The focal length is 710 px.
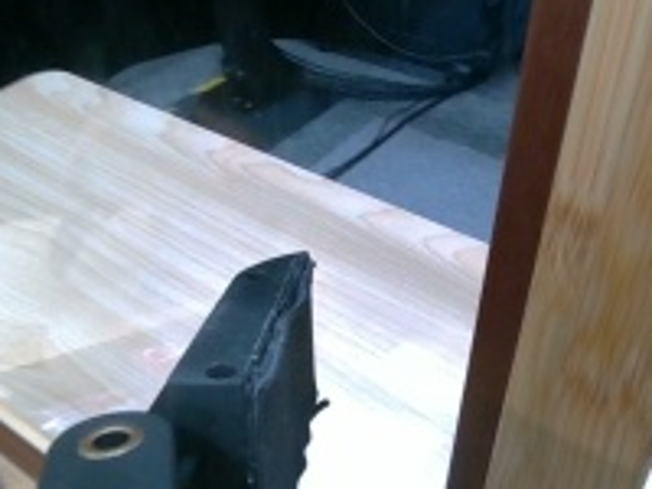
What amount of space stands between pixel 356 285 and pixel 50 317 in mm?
156

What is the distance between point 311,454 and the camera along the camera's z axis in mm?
300

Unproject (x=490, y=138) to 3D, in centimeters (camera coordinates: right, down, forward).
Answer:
(36.6, -23.4, 153.6)

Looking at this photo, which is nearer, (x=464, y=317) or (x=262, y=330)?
(x=262, y=330)

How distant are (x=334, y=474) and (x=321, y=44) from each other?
1543 mm

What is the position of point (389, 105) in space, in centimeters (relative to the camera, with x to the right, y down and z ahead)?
(15.4, -32.5, 166.7)

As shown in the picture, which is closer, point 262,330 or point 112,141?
point 262,330

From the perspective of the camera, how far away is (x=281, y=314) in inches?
3.45

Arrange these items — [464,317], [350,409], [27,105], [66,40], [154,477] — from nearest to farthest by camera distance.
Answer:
[154,477], [350,409], [464,317], [27,105], [66,40]

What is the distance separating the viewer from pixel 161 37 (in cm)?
158.7

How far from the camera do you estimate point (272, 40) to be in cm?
171.1

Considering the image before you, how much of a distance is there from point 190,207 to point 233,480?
1.199 ft

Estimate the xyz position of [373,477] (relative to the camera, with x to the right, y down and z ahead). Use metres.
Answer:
(0.020, 0.096, 0.288)

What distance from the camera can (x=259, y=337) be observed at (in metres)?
0.081

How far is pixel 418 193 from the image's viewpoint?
1428mm

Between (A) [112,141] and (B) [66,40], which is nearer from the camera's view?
(A) [112,141]

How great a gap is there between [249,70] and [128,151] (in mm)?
1271

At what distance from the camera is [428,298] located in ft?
1.165

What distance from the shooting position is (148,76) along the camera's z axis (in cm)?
159.5

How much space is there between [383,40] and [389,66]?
6.5 cm

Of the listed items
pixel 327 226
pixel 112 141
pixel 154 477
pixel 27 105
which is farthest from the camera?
pixel 27 105

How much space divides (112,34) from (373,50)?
584mm

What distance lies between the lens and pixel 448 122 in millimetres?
1593
